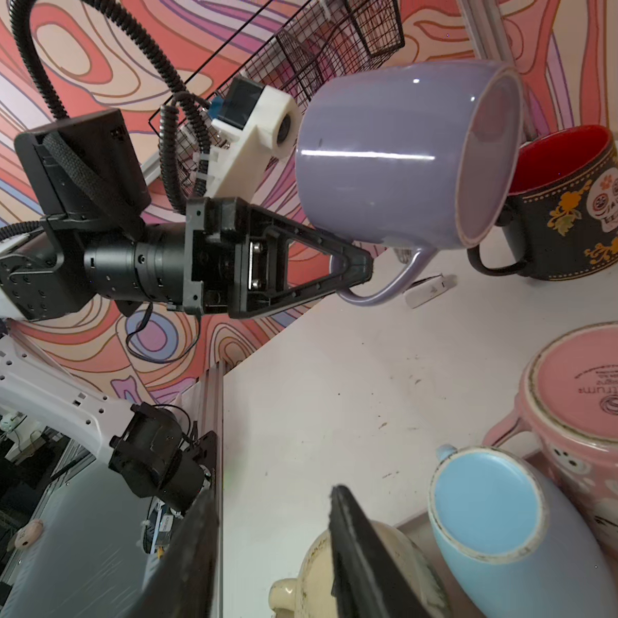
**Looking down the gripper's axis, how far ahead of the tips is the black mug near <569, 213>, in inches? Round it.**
11

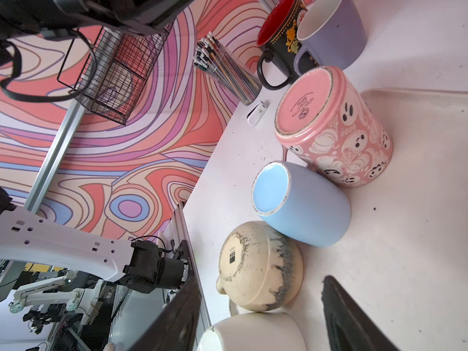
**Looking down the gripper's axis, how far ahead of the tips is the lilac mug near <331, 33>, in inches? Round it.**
11

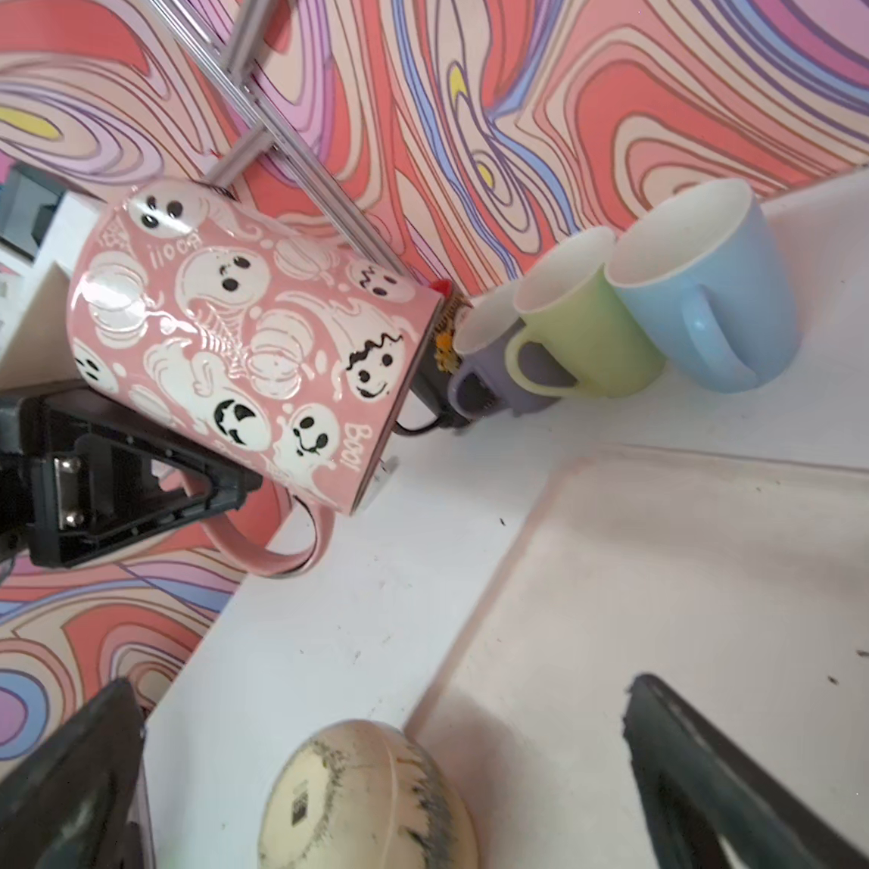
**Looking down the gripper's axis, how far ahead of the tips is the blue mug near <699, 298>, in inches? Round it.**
8

